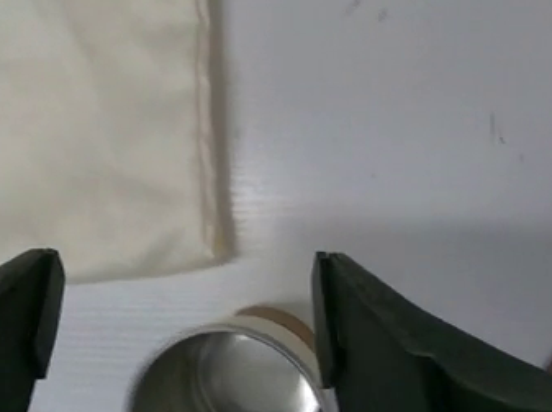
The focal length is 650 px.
### Please tell me the depth of the point at x=220, y=40 as seen from the camera. Answer in centimetres.
31.1 centimeters

### Please verify whether the lens is less than 20 centimeters from the point at x=195, y=334. Reply YES or NO.
NO

### How far apart are the point at x=151, y=58 and the point at x=351, y=115 in real space, point to point? Answer in centimetres.
10.2 centimeters

### the point at x=315, y=188 further than 15 centimeters from cam
Reply YES or NO.
YES

### Depth of the point at x=69, y=17 from the viewer? Answer in centimetres.
31.8 centimeters

### Please report the distance between the lens and the point at x=151, y=58. Answer in centimetres.
31.4 centimeters

